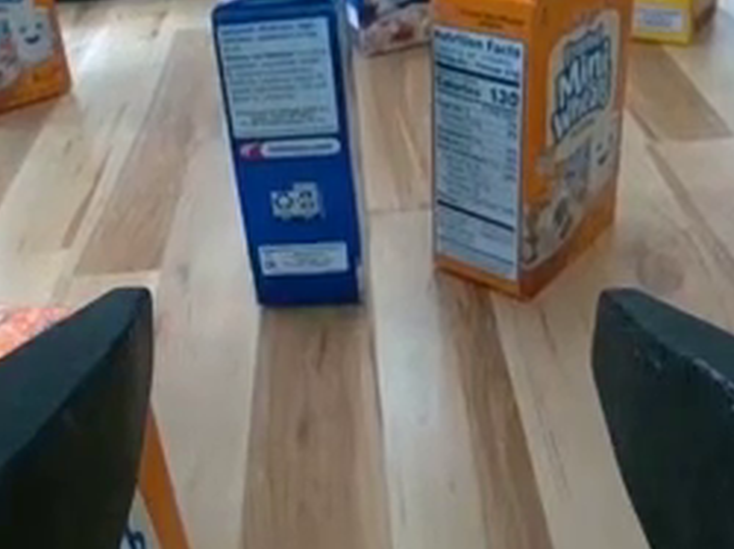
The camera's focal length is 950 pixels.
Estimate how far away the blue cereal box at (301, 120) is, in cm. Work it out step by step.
Real span ~ 4.4 cm
Opposite edges: (227, 127), (353, 116)
Apparent span = sqrt((353 - 227)**2 + (127 - 116)**2) = 126 px
Distance from the camera = focal length * real span / apparent span = 950 * 4.4 / 126 = 33.2 cm
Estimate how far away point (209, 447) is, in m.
0.311
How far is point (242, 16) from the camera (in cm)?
31.4
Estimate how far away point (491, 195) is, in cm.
34.4
